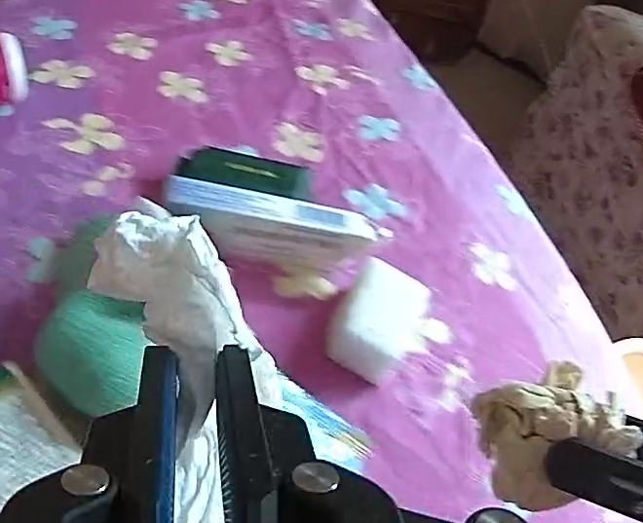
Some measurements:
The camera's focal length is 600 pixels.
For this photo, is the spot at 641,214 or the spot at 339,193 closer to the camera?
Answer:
The spot at 339,193
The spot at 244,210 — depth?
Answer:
30.5cm
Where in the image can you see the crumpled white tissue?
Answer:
178,292
